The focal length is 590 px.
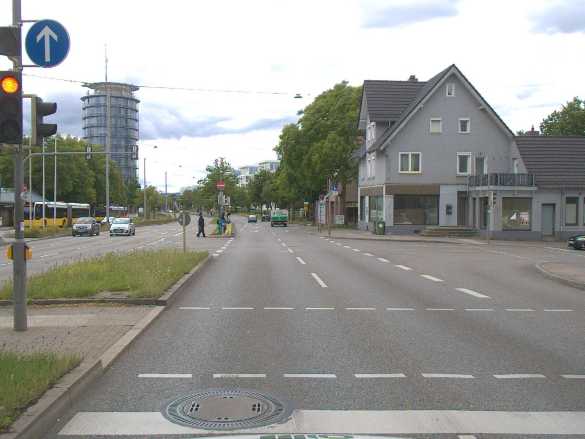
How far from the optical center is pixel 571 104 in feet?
169

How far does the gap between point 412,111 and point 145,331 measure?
38.5m

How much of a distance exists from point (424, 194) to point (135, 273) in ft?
114

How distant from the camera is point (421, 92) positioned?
47459 mm

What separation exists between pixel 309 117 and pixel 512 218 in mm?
26943

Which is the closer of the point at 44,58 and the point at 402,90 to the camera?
the point at 44,58

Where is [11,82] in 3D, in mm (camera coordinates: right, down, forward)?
(-3485, -1617, 7215)

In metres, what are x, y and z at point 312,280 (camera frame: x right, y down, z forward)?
(0.48, 1.39, 14.13)

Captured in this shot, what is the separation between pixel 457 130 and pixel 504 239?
347 inches

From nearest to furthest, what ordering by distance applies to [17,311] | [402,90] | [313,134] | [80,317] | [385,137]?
1. [80,317]
2. [17,311]
3. [385,137]
4. [402,90]
5. [313,134]

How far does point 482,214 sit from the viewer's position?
141 ft

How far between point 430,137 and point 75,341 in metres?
40.1

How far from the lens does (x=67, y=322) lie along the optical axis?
321 inches

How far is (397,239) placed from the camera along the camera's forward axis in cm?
3742

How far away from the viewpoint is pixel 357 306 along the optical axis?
10.3 metres

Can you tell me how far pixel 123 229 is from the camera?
159 feet

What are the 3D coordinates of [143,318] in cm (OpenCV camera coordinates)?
(-214, 135, 839)

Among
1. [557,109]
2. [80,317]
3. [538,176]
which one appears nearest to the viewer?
[80,317]

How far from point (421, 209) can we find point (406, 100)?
8.52 m

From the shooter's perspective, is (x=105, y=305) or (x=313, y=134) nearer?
(x=105, y=305)

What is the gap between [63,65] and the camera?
7.60m

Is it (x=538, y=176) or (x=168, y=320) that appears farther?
(x=538, y=176)

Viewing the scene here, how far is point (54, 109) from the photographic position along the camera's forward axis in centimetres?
748
